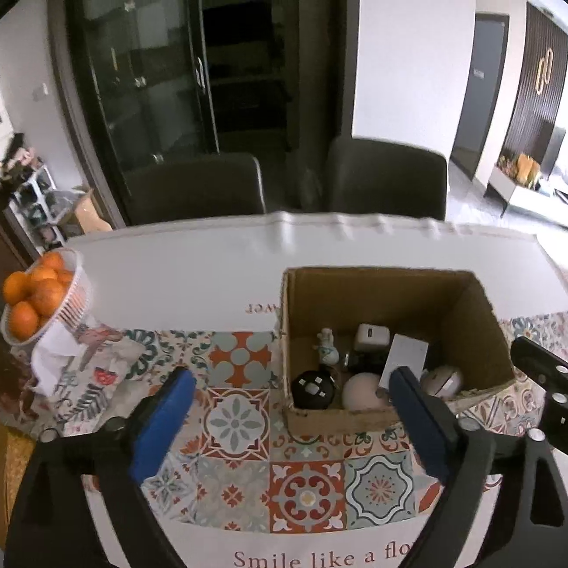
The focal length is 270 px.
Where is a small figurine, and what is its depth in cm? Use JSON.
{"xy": [327, 350], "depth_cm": 34.9}
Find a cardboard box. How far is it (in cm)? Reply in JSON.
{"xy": [443, 306], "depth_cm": 33.0}
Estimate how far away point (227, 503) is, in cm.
25.8
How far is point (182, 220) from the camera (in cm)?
59.8
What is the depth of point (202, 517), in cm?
24.3
